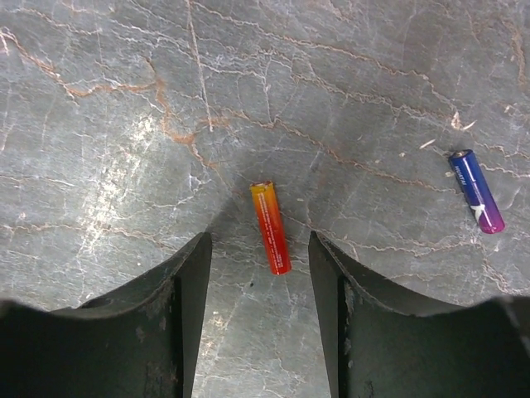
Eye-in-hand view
Query: How long is the small red-orange cylindrical battery at x=263, y=196 in actual size? Round it.
Result: around 0.04 m
Query: Before I go further, how long is the blue-to-purple battery at x=469, y=176? Round it.
Result: Probably 0.04 m.
